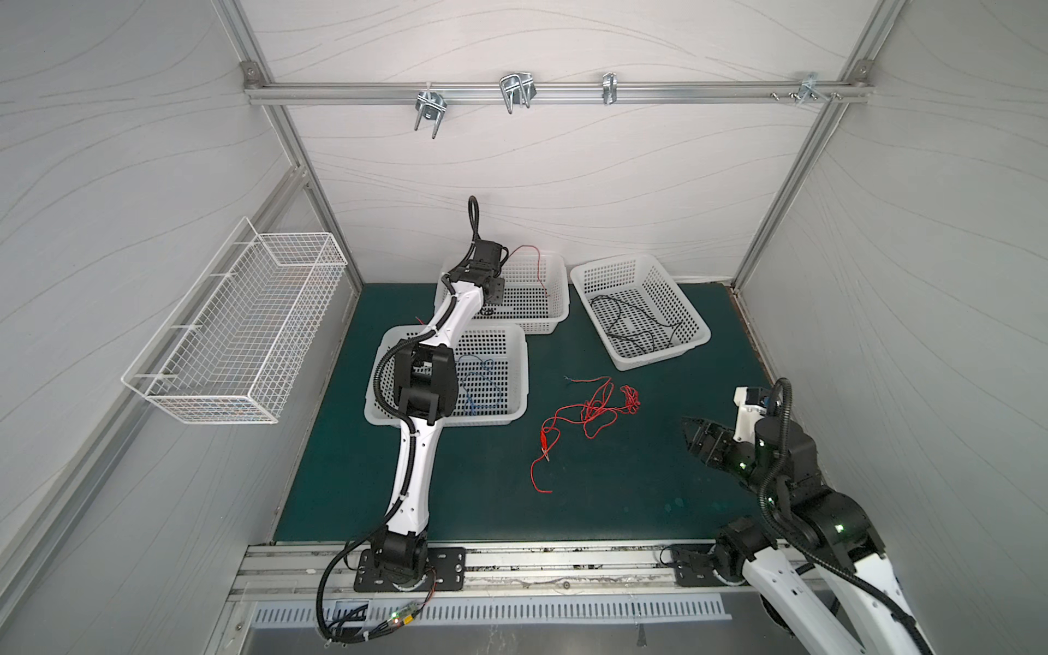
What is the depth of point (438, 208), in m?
1.06
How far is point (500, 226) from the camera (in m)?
1.11
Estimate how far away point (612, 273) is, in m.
1.19
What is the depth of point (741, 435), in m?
0.63
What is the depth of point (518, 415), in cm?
84.8
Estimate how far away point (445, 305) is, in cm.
72.5
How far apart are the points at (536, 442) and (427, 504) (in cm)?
29.3
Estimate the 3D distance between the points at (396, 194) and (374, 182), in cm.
5.7
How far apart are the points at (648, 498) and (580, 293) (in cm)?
52.4
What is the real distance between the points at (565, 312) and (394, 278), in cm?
57.1
